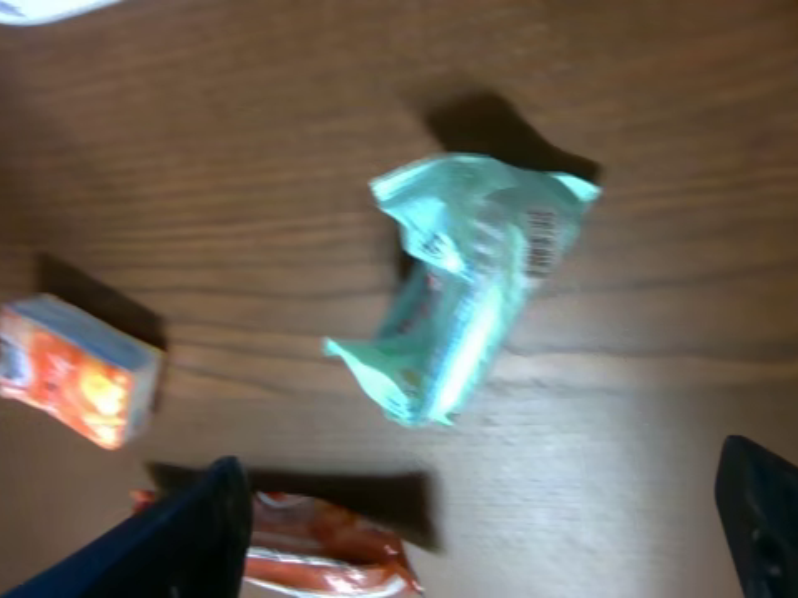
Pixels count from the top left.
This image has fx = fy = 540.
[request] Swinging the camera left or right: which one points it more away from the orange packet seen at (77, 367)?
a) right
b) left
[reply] a
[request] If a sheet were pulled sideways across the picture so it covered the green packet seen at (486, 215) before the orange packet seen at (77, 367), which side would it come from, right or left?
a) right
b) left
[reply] a
